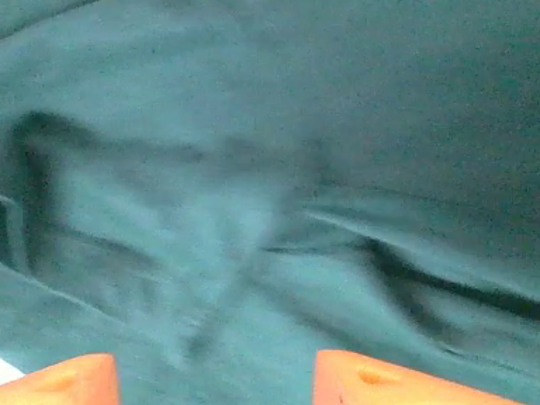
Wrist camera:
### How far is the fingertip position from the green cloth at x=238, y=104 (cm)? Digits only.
11.4

